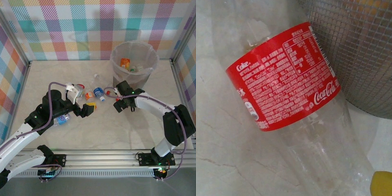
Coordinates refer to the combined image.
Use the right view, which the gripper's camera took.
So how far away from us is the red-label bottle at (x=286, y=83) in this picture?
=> 100 millimeters
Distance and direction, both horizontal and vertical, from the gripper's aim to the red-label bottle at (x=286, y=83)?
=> 5 millimeters to the right and 42 millimeters up
